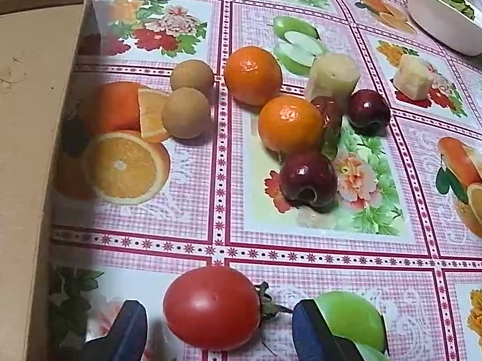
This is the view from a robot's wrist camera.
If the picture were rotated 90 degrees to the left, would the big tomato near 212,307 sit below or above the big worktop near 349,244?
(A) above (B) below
B
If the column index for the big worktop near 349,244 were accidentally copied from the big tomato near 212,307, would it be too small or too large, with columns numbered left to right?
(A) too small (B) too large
A
